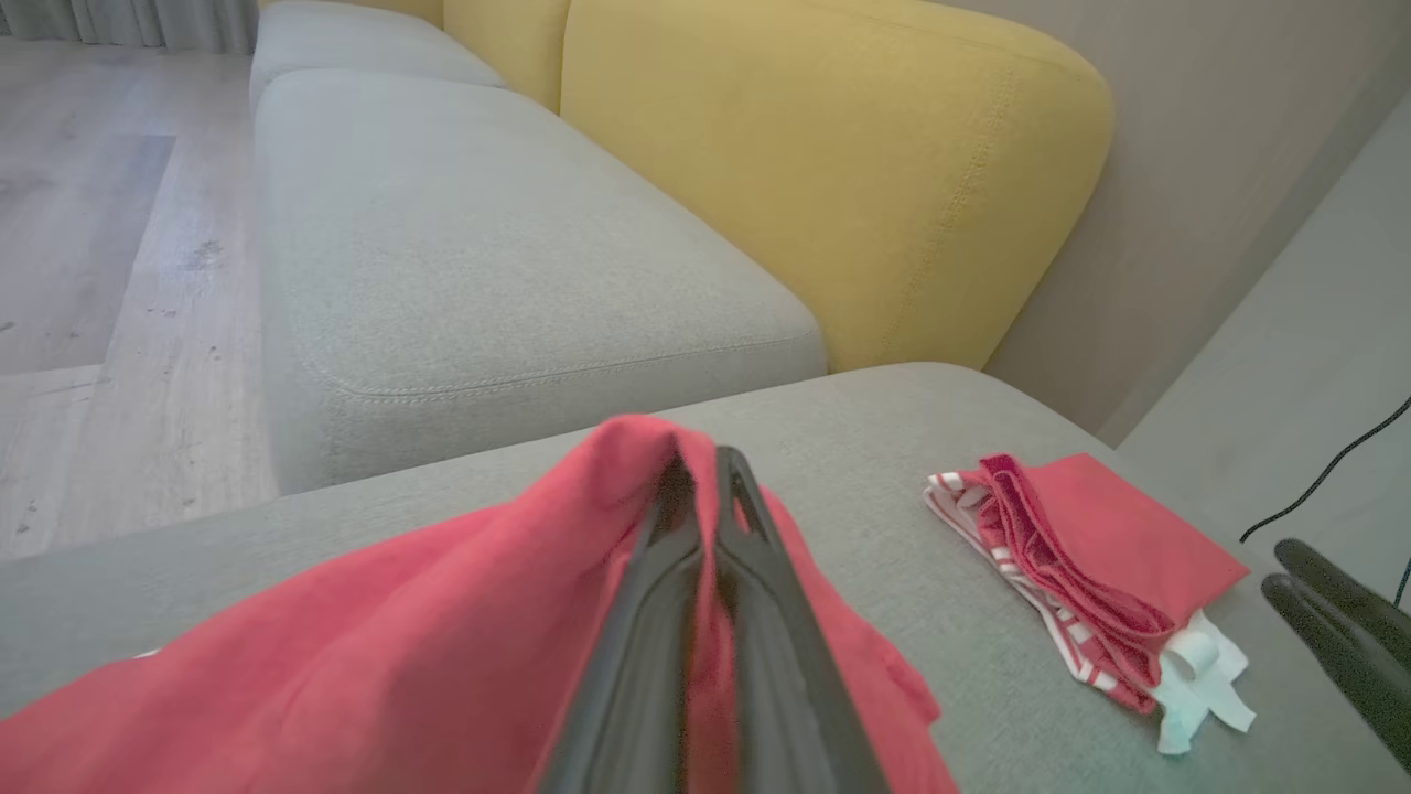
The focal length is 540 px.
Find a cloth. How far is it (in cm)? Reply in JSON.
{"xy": [1119, 571], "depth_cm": 30.0}
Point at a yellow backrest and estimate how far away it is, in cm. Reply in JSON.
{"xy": [874, 133], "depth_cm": 62.2}
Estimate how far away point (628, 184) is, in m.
0.818
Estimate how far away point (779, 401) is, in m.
0.444
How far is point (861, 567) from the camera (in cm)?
29.7
